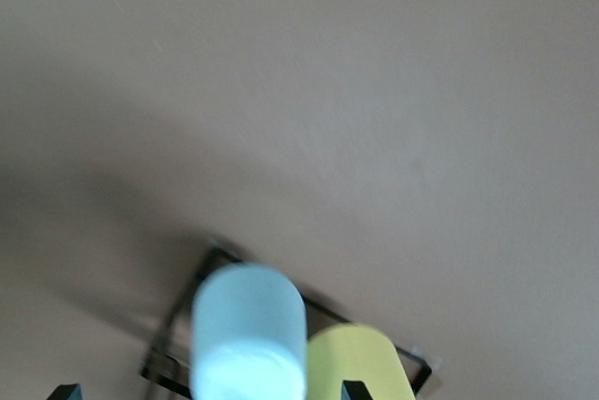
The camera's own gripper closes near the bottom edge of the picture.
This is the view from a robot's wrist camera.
- Estimate the distance between the camera and the light blue cup near (x=247, y=349). I need it in cm. A rough figure will do.
- around 22 cm
- fingertips—the yellow cup near (x=355, y=353) distance in cm? A rough figure will do.
- around 15 cm
- Camera view: the light blue cup near (x=247, y=349) left or right of the gripper?
- right
